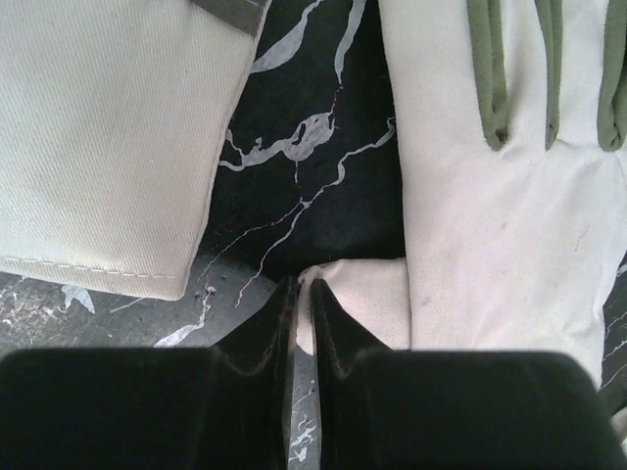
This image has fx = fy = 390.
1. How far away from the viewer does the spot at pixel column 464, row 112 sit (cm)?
13.6
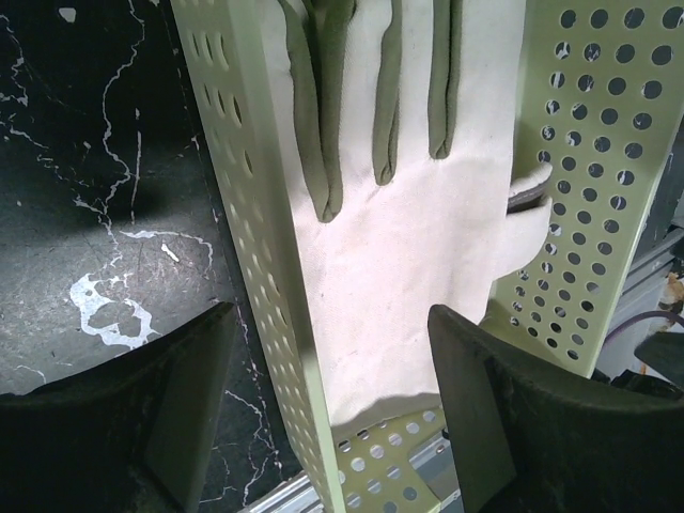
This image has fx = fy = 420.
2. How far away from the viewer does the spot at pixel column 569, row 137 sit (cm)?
24.1
